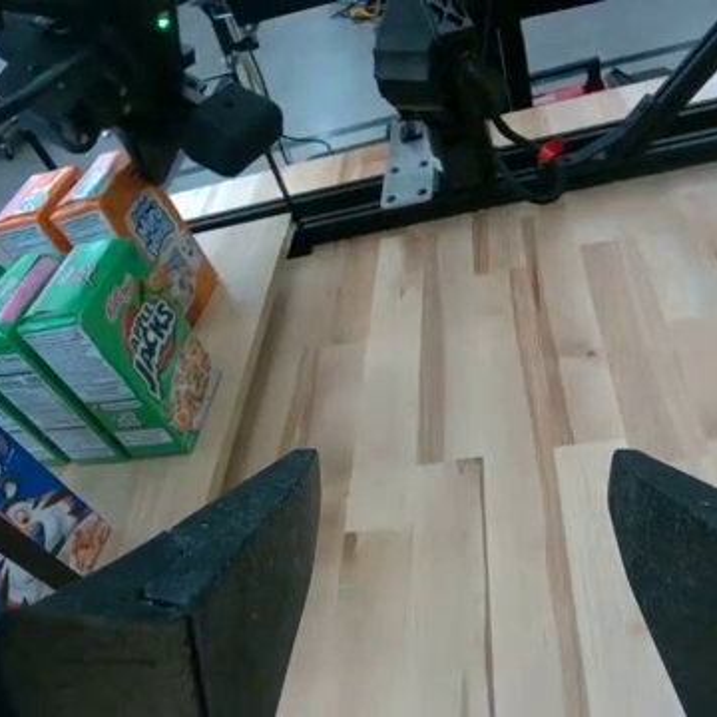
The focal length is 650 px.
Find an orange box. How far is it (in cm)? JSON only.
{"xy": [116, 206], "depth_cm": 44.2}
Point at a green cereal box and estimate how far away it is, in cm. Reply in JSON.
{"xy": [104, 327], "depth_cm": 35.1}
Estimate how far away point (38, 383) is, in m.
0.371
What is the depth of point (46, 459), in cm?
43.4
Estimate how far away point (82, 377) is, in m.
0.364
